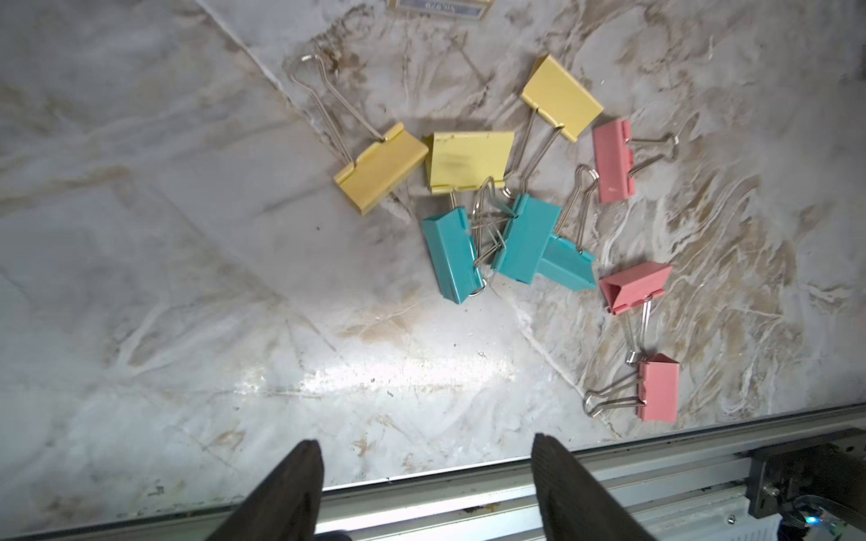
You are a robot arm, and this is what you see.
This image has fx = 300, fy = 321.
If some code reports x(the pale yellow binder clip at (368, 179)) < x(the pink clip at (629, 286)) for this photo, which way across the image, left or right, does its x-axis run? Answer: right
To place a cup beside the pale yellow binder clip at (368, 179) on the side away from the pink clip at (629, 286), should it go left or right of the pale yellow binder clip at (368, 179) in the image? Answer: left
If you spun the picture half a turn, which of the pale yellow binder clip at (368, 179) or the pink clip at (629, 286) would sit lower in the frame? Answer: the pale yellow binder clip
